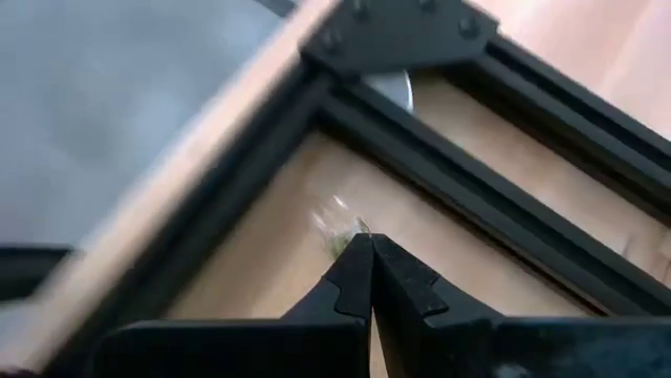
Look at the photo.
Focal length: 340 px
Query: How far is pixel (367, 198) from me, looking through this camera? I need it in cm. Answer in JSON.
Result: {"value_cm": 15.1}
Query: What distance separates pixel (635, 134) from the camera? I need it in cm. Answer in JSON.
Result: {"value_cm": 14.9}
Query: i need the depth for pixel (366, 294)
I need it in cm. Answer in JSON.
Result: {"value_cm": 6.7}
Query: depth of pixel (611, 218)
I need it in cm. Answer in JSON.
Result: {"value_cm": 15.1}
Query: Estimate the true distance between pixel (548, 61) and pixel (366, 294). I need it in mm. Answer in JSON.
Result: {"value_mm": 161}
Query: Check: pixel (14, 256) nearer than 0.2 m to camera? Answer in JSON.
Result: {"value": true}
